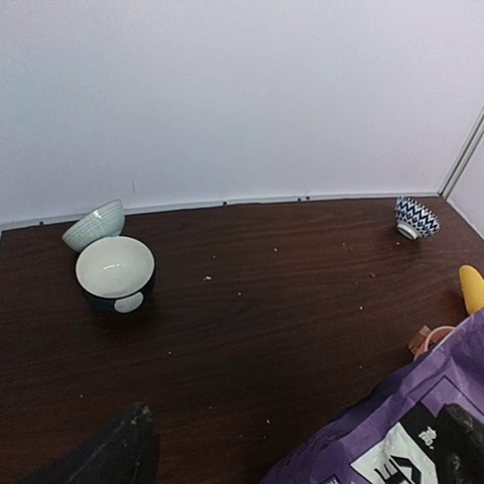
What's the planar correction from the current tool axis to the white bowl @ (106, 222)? left 27.1 centimeters; down 5.2 centimeters
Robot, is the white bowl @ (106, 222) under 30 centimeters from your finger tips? no
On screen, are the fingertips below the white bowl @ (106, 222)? yes
